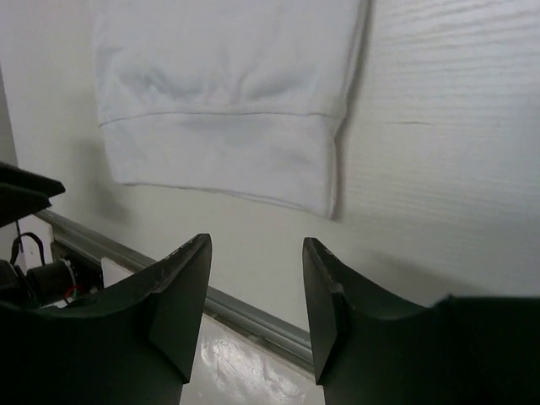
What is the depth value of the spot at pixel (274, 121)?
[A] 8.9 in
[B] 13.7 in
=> A
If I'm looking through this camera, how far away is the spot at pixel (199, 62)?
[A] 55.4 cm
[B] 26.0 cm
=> B
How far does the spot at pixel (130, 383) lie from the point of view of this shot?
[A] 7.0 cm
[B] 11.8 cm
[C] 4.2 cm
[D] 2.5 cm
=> A
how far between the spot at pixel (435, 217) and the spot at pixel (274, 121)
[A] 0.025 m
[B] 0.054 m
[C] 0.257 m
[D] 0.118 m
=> D
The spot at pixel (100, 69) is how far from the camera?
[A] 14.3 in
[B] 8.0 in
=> A
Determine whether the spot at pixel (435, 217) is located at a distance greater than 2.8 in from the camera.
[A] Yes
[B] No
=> A
